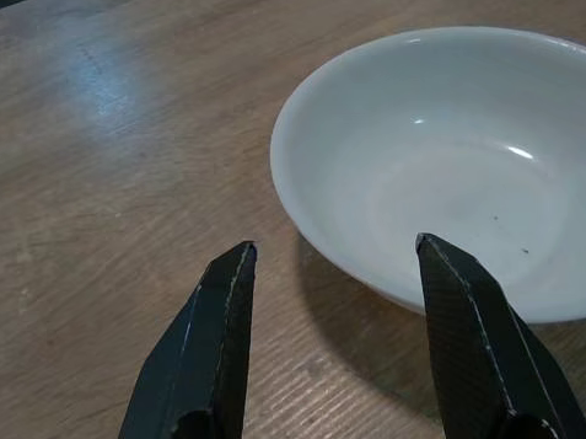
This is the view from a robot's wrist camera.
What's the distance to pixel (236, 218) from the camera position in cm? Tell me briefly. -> Roughly 21.8 cm.
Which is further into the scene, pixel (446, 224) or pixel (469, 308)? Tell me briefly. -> pixel (446, 224)
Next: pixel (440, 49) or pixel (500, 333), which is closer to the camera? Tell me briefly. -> That would be pixel (500, 333).
